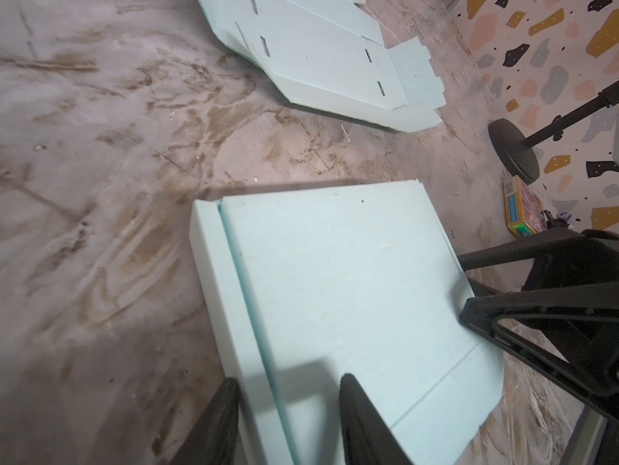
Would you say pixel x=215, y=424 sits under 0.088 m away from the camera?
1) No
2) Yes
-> 2
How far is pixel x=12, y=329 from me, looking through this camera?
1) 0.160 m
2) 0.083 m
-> 2
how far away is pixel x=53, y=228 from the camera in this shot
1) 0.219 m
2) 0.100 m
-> 2
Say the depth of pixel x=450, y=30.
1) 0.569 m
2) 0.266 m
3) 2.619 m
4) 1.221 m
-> 1
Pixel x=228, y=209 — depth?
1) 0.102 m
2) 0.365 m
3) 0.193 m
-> 1
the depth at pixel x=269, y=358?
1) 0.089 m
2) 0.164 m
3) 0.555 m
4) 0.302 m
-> 1
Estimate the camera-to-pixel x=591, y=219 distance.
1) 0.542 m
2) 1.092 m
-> 1
